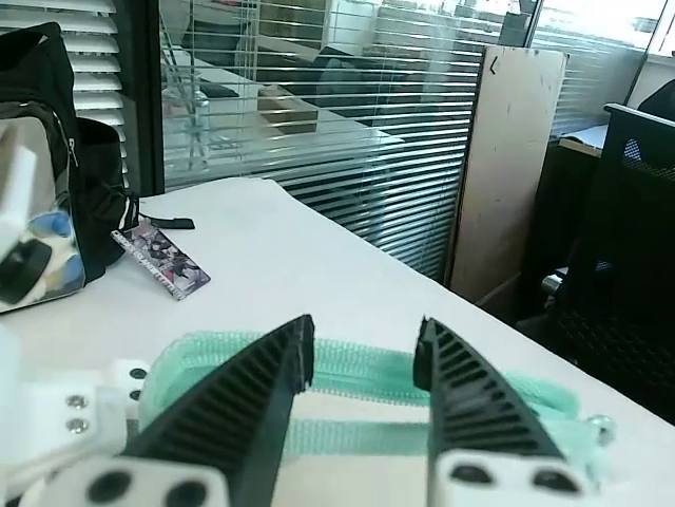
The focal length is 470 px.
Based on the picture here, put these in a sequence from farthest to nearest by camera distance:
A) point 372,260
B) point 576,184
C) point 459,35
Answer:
1. point 576,184
2. point 459,35
3. point 372,260

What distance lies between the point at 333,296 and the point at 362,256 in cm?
10.9

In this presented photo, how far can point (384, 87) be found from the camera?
1.007m

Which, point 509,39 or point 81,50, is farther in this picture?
point 509,39

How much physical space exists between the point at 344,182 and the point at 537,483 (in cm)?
98.8

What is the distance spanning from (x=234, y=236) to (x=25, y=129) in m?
0.277

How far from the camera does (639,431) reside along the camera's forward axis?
427 millimetres

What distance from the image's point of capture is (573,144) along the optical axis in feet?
4.973

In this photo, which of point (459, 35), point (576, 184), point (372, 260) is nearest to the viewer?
point (372, 260)

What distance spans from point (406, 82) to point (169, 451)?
106.1cm

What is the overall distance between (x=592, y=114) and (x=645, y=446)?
5.172 feet

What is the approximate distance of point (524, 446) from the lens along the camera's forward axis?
0.085 m

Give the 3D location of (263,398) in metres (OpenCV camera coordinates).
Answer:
(-0.018, 0.031, 0.101)

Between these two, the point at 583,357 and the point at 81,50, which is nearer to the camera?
the point at 81,50

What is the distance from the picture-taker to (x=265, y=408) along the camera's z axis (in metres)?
0.098

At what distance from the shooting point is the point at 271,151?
867mm

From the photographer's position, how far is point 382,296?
0.556m

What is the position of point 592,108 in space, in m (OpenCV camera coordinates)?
(0.861, -0.512, 1.683)

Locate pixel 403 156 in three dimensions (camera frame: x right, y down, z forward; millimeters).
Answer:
(135, -235, 1151)

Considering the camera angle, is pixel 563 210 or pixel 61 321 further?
pixel 563 210

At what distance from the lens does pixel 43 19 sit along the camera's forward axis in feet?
1.778

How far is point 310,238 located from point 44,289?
31.7 cm

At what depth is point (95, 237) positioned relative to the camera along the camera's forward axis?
472 millimetres
